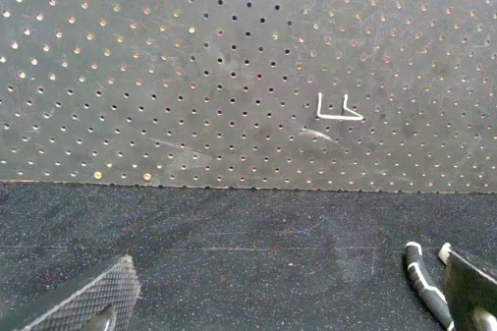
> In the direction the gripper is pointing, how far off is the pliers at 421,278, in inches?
5.2 inches
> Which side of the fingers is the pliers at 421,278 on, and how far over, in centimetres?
11.1 centimetres right
